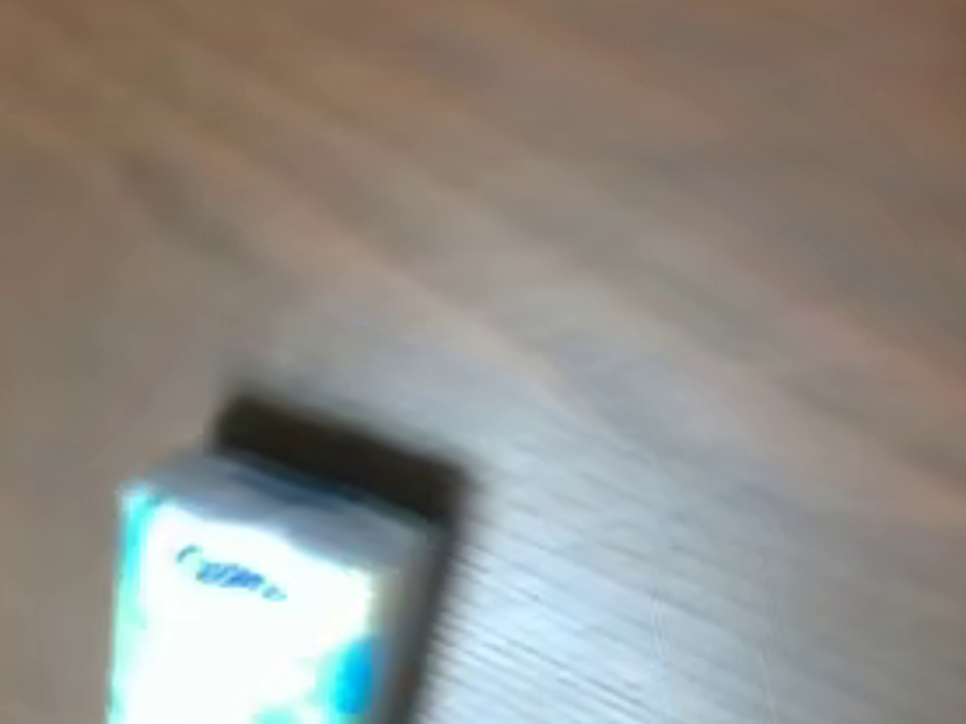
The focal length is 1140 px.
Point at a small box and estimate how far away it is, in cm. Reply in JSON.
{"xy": [246, 676], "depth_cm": 20.6}
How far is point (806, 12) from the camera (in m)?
0.16
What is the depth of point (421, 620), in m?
0.22
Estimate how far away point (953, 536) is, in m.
0.18
